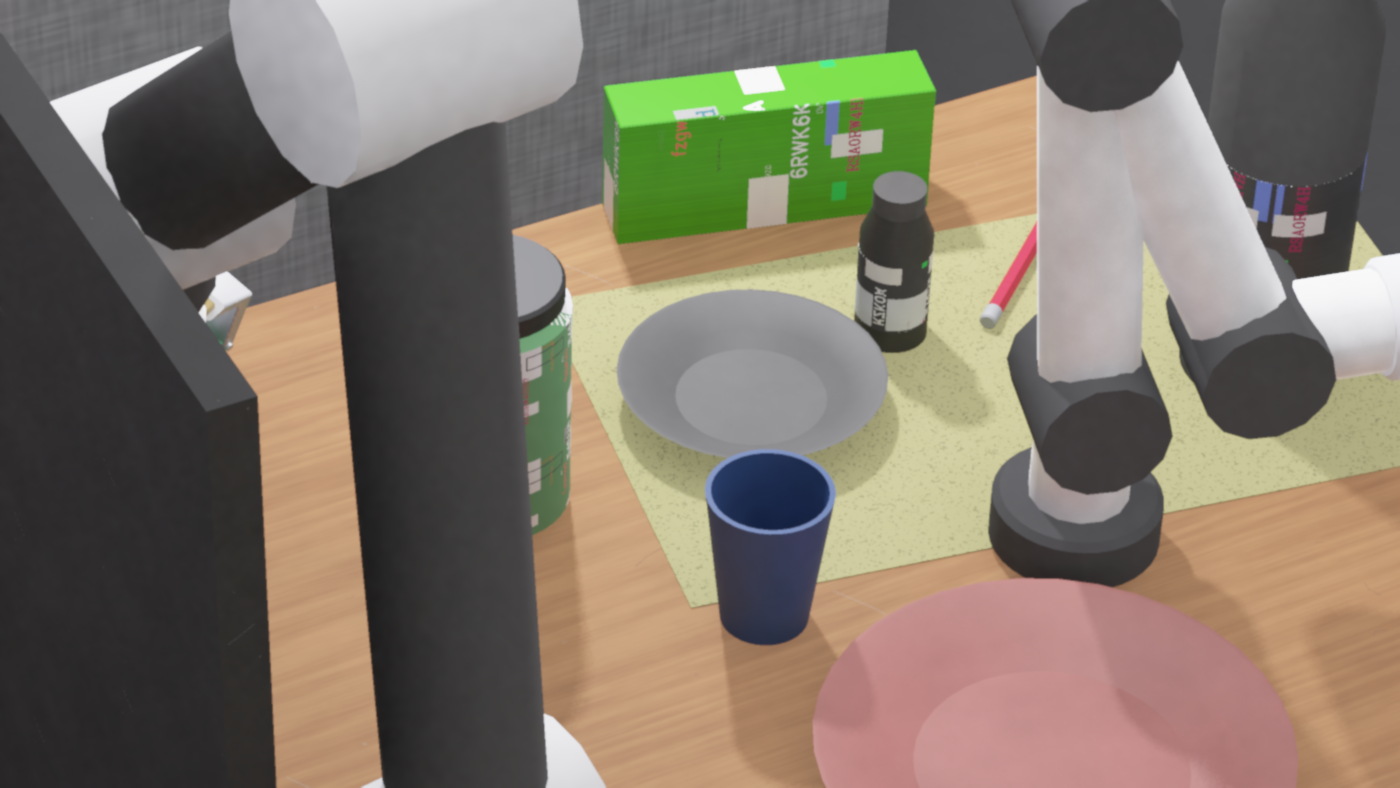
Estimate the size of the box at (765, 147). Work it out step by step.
True span ≈ 19.4 cm
Edge pixels: (603, 166), (932, 128)
Span in pixels = √((932 − 603)² + (166 − 128)²) = 331 px
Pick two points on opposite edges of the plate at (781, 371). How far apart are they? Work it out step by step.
True span ≈ 15.1 cm
Edge pixels: (617, 378), (886, 367)
Span in pixels = √((886 − 617)² + (378 − 367)²) = 269 px
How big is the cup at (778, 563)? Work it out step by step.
True span ≈ 10.1 cm
Edge pixels: (765, 449), (787, 641)
Span in pixels = √((787 − 765)² + (641 − 449)²) = 193 px
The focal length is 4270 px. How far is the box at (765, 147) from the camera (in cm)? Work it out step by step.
Depth = focal length × true span ÷ span in pixels = 4270 × 19.4 ÷ 331 = 250.3 cm
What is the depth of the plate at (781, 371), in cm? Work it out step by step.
Depth = focal length × true span ÷ span in pixels = 4270 × 15.1 ÷ 269 = 239.7 cm
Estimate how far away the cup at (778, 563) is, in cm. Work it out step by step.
Depth = focal length × true span ÷ span in pixels = 4270 × 10.1 ÷ 193 = 223.5 cm
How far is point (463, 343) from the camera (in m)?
1.740
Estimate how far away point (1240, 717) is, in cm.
218.0
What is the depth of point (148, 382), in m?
1.580
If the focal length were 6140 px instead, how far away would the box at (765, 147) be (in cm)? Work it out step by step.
Depth = focal length × true span ÷ span in pixels = 6140 × 19.4 ÷ 331 = 359.9 cm
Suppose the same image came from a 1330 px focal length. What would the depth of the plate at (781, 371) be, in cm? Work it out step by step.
Depth = focal length × true span ÷ span in pixels = 1330 × 15.1 ÷ 269 = 74.7 cm
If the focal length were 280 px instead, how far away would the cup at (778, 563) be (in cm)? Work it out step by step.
Depth = focal length × true span ÷ span in pixels = 280 × 10.1 ÷ 193 = 14.7 cm
